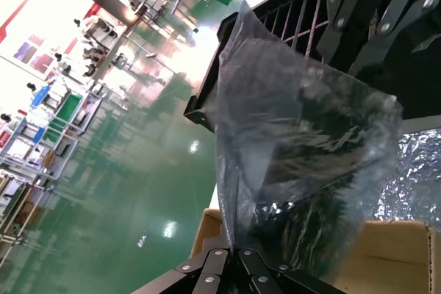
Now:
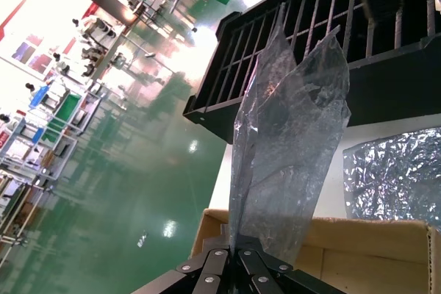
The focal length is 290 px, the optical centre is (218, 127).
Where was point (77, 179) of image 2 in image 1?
[78, 179]
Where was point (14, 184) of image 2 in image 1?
[15, 184]
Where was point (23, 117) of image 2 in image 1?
[25, 116]
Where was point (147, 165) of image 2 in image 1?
[147, 165]
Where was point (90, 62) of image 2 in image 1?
[91, 62]
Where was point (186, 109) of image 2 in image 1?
[187, 110]
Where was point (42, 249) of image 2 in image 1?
[43, 249]
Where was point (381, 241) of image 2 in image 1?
[381, 242]
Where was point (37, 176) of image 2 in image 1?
[38, 176]
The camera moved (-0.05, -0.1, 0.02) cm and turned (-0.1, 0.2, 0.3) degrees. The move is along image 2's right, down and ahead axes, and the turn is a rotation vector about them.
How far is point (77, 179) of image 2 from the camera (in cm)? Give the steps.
Same point in image 1: (78, 179)
Lens distortion: small
Without the rotation = (78, 179) rotated by (0.1, -0.2, -0.3) degrees = (77, 179)
Parallax in x = 77 - 77 = 0 px, too small to triangulate
Depth by eye ~ 489.8 cm
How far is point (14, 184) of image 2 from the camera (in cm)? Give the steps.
Same point in image 1: (15, 184)
Lens distortion: small
Without the rotation = (15, 184) rotated by (0.1, -0.2, -0.3) degrees = (14, 185)
Parallax in y = 185 - 184 = 1 px, too small to triangulate
Depth by eye ~ 517.8 cm
